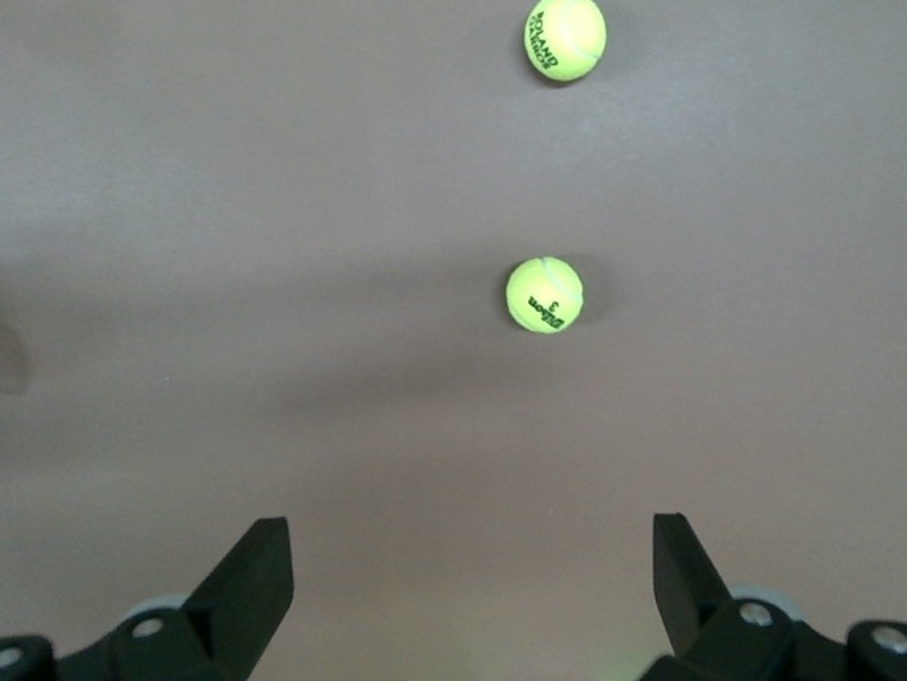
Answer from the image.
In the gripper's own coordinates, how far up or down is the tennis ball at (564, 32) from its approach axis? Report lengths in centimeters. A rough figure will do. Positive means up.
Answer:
23
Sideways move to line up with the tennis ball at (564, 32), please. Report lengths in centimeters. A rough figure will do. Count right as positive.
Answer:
5
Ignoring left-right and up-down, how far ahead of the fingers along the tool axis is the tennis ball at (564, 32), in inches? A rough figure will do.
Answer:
14
